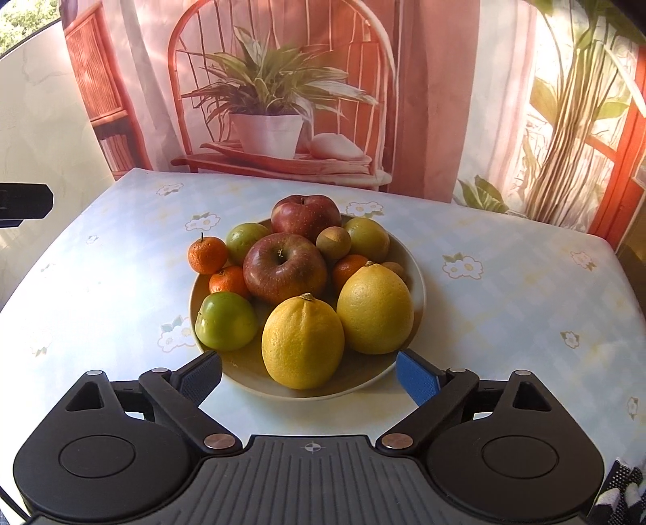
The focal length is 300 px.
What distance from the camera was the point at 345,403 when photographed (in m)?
0.204

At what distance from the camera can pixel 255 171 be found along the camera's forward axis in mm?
551

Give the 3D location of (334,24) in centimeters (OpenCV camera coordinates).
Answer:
(3.6, -35.7, 30.5)

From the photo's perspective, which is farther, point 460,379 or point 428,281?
point 428,281

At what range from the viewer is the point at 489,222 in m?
0.331

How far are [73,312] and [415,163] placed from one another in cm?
54.0

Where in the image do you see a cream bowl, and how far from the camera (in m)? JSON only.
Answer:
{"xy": [416, 267], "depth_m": 0.249}

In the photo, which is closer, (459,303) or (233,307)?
(233,307)

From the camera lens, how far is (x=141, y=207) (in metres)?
0.409

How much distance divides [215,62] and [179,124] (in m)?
0.173

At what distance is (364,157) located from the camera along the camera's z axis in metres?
0.462

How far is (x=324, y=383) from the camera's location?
0.635 feet

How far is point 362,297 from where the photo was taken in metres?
0.196

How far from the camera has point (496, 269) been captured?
10.82 inches

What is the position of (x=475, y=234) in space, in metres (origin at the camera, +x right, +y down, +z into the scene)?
(0.197, -0.055, 0.315)

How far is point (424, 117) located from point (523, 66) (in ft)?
0.608

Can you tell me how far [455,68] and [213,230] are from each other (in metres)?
0.399

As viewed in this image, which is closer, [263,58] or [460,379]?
[460,379]
